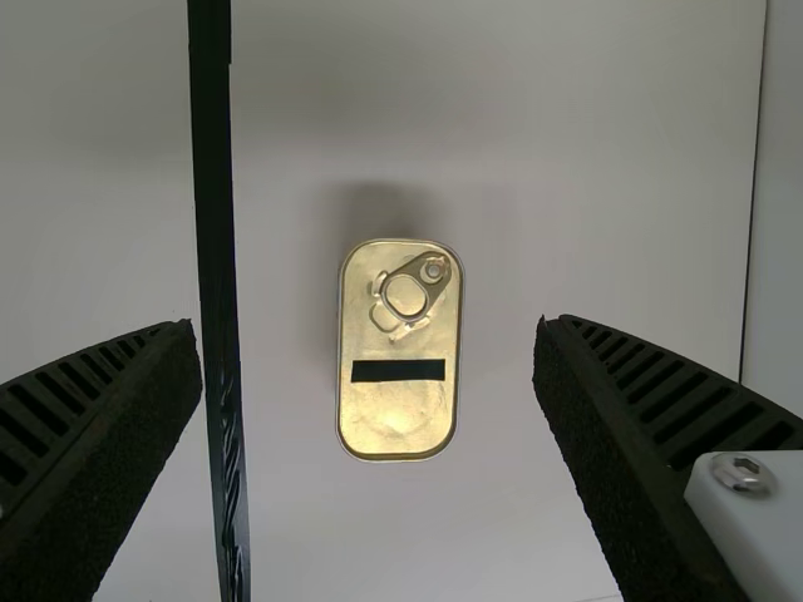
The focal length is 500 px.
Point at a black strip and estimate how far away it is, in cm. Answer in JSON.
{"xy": [366, 370], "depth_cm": 22.1}
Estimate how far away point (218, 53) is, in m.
0.240
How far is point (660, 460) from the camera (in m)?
0.070
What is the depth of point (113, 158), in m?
0.236
